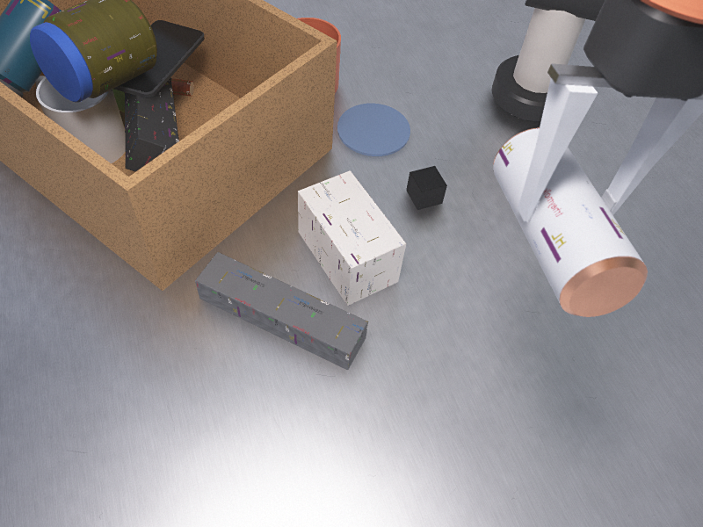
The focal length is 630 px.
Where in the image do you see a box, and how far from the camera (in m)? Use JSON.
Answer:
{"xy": [282, 310], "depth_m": 0.663}

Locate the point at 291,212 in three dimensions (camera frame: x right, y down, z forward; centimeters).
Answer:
(-7.5, -6.4, 78.9)

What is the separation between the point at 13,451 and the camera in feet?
1.976

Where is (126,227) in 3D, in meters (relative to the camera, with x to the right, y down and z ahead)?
(-0.230, -0.037, 0.646)

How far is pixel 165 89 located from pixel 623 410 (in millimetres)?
640

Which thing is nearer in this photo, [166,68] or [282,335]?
[282,335]

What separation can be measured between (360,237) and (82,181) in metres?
0.291

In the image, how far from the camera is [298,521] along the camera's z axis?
1.907ft

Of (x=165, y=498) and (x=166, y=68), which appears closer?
(x=165, y=498)

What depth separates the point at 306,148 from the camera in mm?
798

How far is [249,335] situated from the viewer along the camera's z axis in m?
0.687

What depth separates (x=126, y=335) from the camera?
679 millimetres

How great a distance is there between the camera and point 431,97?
927 millimetres

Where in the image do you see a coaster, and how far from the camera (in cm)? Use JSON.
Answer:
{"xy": [373, 129], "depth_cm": 87.6}

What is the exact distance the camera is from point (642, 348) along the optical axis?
2.318 ft

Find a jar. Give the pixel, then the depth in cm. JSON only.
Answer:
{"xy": [94, 47], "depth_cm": 64.6}

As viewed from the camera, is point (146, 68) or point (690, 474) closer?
point (690, 474)

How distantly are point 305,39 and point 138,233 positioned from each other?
0.970ft

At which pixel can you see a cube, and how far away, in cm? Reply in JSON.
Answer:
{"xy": [426, 187], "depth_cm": 77.8}

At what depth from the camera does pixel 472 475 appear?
2.015ft

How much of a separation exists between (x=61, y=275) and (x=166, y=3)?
405mm
